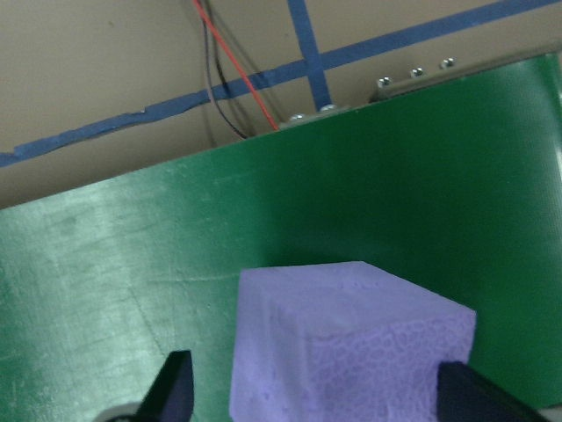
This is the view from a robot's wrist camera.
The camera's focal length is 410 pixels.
Between pixel column 138, row 199 and pixel column 327, row 375, the greater distance from the camera belongs to pixel column 138, row 199.
As the crow flies, pixel column 56, row 63 to pixel column 327, row 375 is 250 mm.
The distance from the camera to pixel column 312, row 110 comes out to 246 mm.
